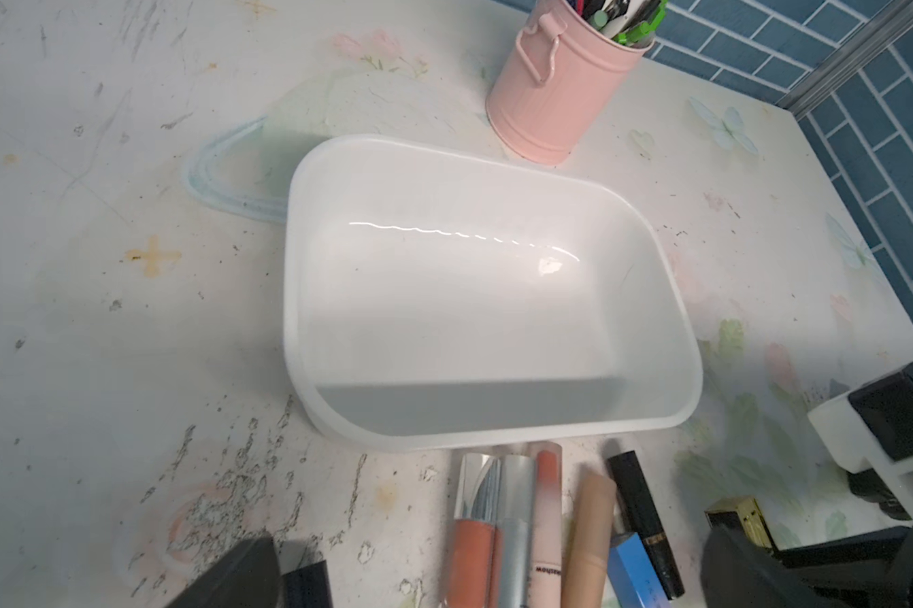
Seen from the wrist camera, should the robot steer its gripper left or right to retreat from the lipstick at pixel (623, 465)? Return JSON. Answer: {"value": "left"}
To drag the lipstick toward the middle of the image, which side of it do you hold, right or left? Return JSON. Answer: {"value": "left"}
